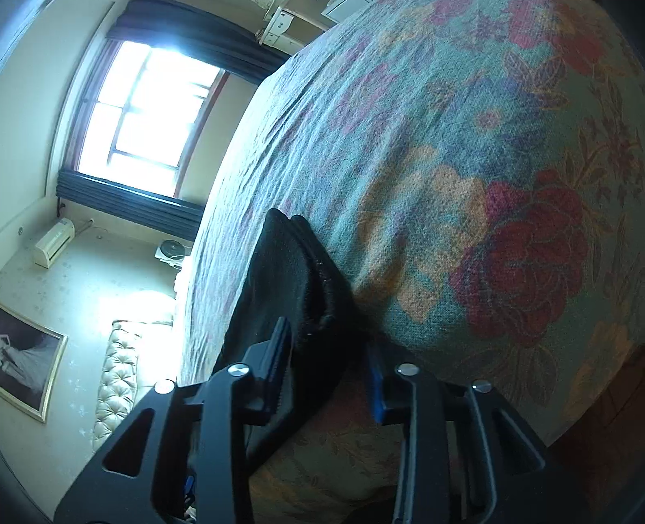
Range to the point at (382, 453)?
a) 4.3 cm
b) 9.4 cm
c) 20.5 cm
b
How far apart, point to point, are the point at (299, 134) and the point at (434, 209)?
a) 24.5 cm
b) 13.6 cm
a
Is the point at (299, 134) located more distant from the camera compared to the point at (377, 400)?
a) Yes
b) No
a
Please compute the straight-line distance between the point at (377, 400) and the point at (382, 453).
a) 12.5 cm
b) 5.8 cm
b
